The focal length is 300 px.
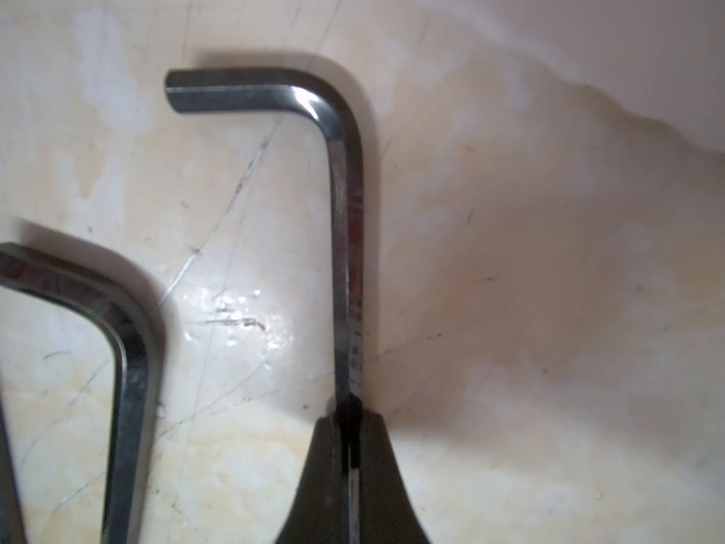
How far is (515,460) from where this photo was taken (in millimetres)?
101

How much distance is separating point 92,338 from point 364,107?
102 millimetres

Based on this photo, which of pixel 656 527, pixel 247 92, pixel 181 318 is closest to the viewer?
pixel 247 92

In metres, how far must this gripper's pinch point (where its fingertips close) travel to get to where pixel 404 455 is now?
0.021

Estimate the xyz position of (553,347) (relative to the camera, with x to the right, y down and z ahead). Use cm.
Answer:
(5.3, 2.0, 8.9)

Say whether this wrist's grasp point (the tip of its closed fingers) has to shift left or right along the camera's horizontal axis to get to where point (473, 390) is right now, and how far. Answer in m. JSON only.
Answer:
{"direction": "right", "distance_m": 0.038}

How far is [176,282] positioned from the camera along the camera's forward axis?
0.275 feet

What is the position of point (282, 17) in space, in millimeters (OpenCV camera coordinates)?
(-18, -53, 66)

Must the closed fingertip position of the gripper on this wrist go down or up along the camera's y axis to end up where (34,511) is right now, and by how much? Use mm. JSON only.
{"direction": "down", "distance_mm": 37}

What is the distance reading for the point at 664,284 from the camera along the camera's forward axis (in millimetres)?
84

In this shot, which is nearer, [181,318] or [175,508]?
[181,318]

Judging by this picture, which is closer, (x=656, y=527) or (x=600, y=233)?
(x=600, y=233)

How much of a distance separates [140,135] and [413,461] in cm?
11.9

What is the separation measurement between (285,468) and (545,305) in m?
0.095

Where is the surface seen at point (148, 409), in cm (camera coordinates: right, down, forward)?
(-6.7, 4.0, 9.1)

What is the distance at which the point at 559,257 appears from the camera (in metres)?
0.082

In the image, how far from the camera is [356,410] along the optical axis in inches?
3.59

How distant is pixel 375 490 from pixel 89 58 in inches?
4.52

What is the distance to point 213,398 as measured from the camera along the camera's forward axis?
3.76 inches

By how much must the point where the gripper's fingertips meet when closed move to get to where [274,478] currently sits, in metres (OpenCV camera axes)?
(-0.025, 0.017, 0.009)

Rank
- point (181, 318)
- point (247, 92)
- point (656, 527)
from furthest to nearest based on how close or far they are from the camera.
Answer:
point (656, 527) > point (181, 318) > point (247, 92)

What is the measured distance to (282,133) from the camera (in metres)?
0.073

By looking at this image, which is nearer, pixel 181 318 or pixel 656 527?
pixel 181 318

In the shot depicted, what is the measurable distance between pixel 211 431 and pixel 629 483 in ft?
0.446

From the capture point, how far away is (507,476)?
0.338ft

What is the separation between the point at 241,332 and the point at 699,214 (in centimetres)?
12.2

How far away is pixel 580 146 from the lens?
0.244 feet
